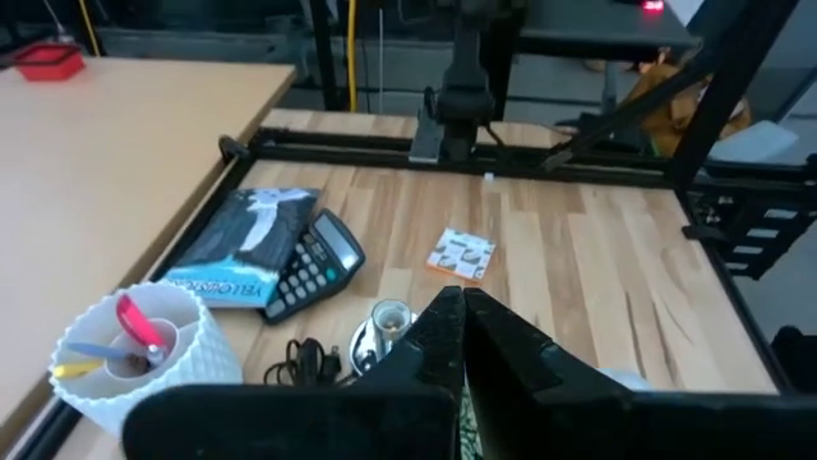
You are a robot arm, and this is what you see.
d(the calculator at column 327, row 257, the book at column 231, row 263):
12.1 cm
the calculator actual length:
14.1 cm
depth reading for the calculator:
52.3 cm
